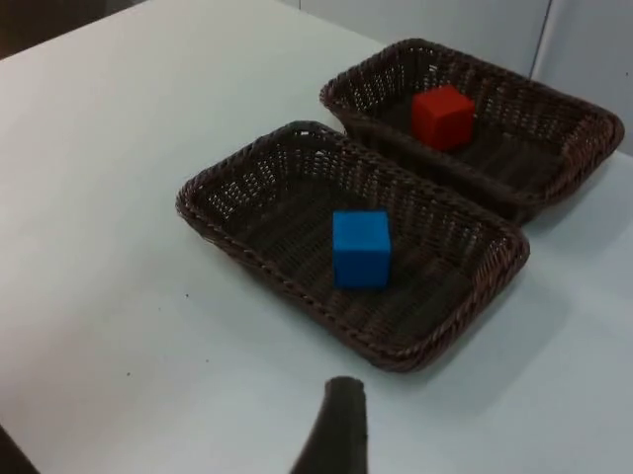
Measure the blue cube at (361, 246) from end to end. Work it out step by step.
Actual size: about 6.9 cm
Edge pixels: (361, 211), (361, 287)
Apparent size = 287 - 211 = 76 px
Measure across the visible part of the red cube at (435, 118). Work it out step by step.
Actual size: about 6.6 cm
Edge pixels: (411, 118), (473, 118)
Apparent size = 473 - 411 = 62 px
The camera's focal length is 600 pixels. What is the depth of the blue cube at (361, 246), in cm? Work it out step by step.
Depth = focal length * actual size / apparent size = 600 * 6.9 / 76 = 54.5 cm
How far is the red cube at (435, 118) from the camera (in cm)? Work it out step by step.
Depth = focal length * actual size / apparent size = 600 * 6.6 / 62 = 63.9 cm
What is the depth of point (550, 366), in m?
0.50
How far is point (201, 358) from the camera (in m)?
0.51
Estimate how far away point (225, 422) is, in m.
0.47
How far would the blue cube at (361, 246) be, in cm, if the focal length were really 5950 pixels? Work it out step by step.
Depth = focal length * actual size / apparent size = 5950 * 6.9 / 76 = 540.2 cm
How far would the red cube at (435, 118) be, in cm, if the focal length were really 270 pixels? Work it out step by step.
Depth = focal length * actual size / apparent size = 270 * 6.6 / 62 = 28.7 cm
